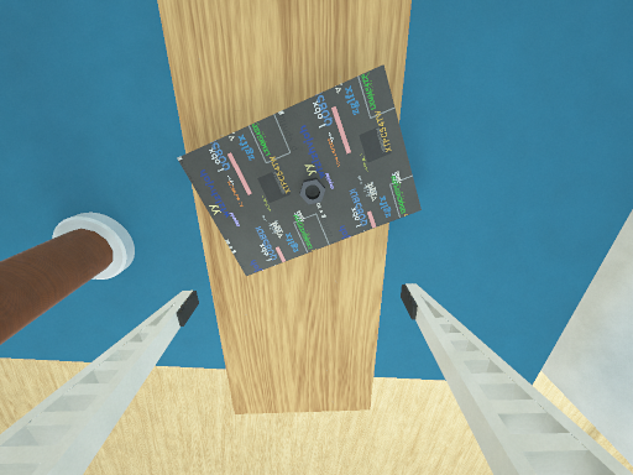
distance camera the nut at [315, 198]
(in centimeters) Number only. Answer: 30
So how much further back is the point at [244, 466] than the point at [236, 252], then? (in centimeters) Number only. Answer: 128
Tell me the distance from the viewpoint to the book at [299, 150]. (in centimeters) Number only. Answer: 29
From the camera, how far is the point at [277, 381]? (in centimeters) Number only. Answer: 47
